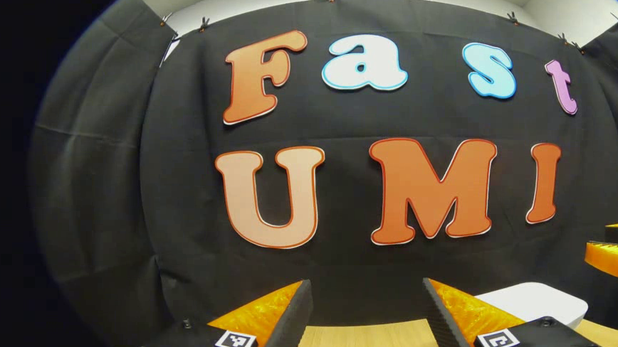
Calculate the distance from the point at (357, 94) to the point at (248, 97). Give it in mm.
~273 mm
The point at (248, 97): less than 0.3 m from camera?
no
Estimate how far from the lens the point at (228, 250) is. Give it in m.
~0.566 m
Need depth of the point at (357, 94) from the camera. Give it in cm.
~49.4 cm
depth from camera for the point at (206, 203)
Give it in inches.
~22.4 in
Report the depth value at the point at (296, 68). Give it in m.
~0.523 m
